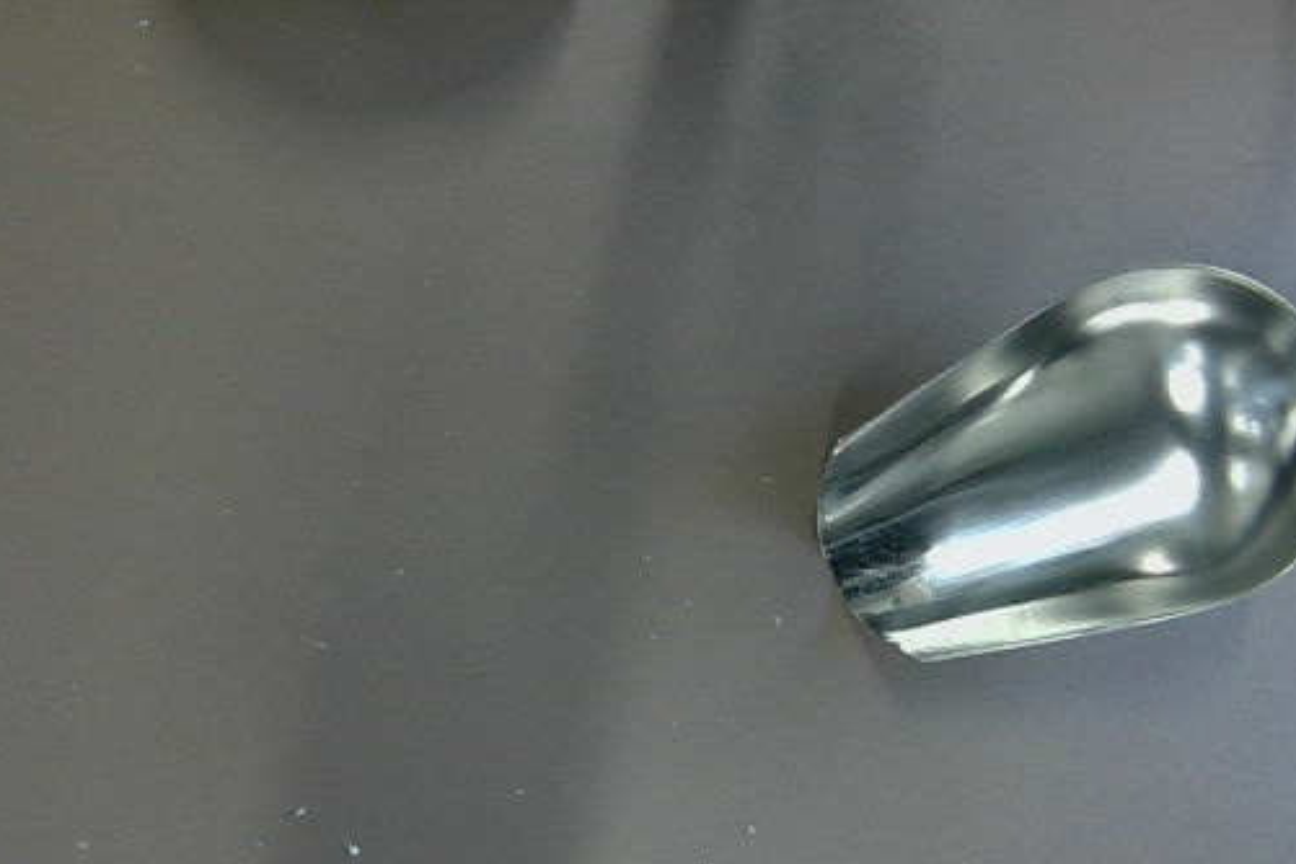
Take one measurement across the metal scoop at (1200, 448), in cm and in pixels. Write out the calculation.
Physical size ≈ 9.2 cm
Edge pixels: (1166, 270), (1229, 598)
Apparent size = √((1229 - 1166)² + (598 - 270)²) = 334 px
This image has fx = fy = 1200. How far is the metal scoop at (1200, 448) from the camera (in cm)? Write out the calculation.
Depth = focal length × physical size / apparent size = 1200 × 9.2 / 334 = 33.1 cm
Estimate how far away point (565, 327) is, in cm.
36.7
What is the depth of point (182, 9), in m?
0.371
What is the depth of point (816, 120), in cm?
37.3
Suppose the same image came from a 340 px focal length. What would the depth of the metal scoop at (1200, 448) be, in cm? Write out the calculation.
Depth = focal length × physical size / apparent size = 340 × 9.2 / 334 = 9.4 cm
